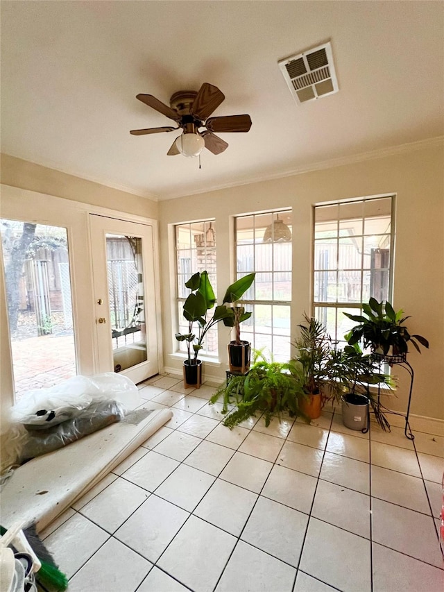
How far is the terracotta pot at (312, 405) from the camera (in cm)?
246.7
